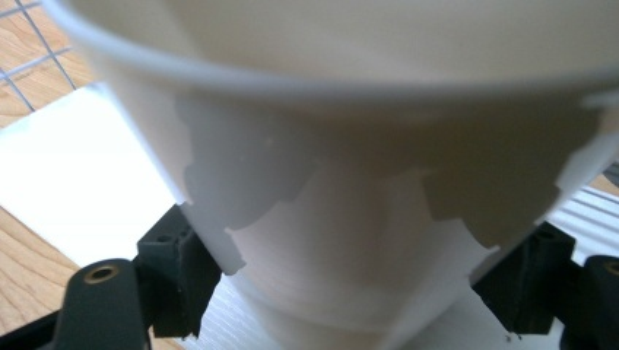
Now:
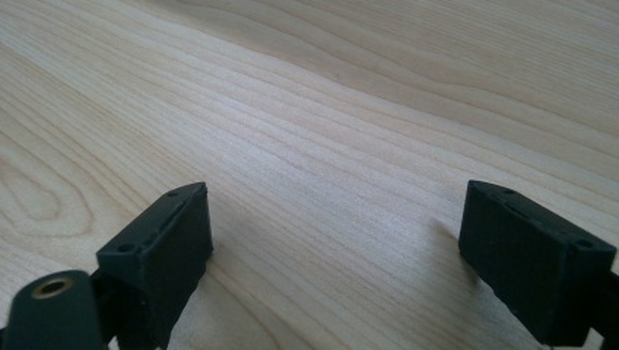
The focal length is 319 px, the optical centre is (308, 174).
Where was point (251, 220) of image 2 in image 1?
out of view
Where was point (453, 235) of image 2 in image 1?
out of view
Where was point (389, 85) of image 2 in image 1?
out of view
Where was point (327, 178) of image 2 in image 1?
out of view
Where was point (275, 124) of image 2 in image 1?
out of view
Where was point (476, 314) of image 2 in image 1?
moved
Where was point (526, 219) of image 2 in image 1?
on the gripper
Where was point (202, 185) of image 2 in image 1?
on the gripper
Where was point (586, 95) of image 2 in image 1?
out of view
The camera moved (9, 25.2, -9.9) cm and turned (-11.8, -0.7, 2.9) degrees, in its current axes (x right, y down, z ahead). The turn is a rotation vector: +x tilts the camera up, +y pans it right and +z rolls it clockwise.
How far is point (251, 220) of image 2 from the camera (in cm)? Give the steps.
Match in image 1: out of view, so can't triangulate
Depth by eye ≈ 10.9 cm
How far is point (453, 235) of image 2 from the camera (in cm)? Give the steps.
Match in image 1: out of view, so can't triangulate
Depth by eye ≈ 10.6 cm
